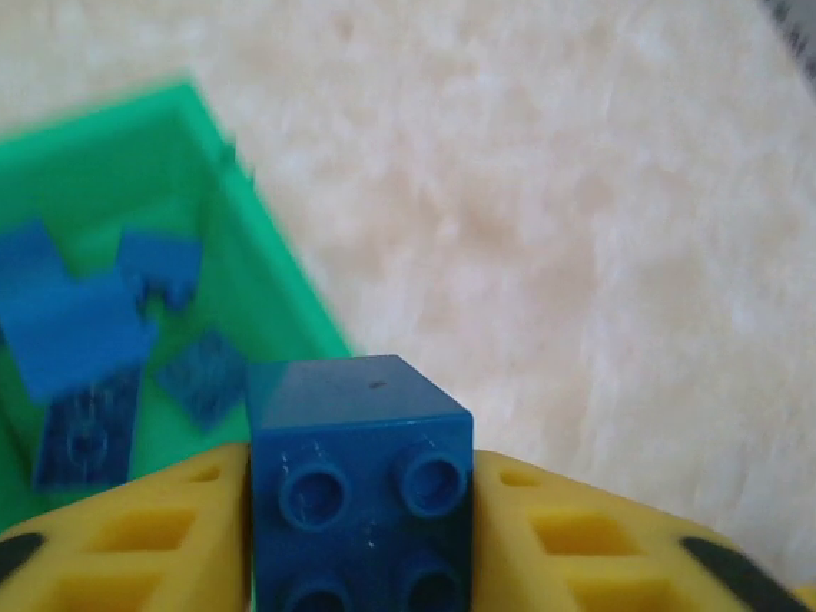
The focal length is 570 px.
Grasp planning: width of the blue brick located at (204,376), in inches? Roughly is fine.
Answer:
About 1 in.
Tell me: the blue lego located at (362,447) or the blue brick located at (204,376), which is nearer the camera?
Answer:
the blue lego
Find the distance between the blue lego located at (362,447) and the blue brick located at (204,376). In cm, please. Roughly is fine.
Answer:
About 16 cm apart.
